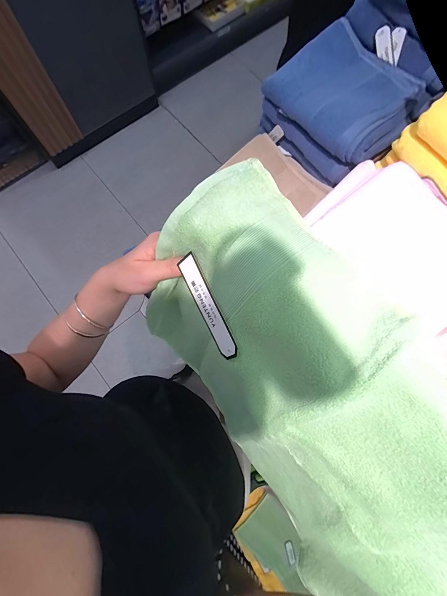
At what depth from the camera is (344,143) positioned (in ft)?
1.406

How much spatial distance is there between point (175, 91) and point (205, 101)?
0.763 ft

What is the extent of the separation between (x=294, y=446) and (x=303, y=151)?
1.516ft

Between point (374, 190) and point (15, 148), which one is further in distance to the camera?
point (15, 148)

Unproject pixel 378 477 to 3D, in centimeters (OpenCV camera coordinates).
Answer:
(11.2, 13.0, 21.3)

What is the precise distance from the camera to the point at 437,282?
38.9 cm

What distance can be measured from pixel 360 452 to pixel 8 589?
229 millimetres

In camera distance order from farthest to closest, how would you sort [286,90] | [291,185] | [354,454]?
[291,185] > [286,90] > [354,454]

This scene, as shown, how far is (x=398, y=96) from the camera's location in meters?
0.469

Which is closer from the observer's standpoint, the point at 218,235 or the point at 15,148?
the point at 218,235

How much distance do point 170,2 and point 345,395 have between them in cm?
215.4

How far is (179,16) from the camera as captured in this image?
1.659 meters

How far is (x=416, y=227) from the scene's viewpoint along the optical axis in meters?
0.399

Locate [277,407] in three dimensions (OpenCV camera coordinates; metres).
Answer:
(0.046, 0.093, 0.250)

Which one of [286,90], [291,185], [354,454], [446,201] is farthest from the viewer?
[291,185]

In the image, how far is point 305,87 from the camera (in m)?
0.458

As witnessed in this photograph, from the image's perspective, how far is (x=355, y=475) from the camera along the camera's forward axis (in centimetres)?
22.2

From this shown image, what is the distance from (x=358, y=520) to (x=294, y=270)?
0.205 metres

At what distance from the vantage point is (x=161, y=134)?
181.6cm

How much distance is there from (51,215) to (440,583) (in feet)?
7.335

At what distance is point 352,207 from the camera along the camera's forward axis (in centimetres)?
38.8

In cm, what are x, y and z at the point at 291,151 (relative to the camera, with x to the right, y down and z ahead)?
(12.6, -26.9, 54.1)

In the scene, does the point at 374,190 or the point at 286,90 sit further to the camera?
the point at 286,90
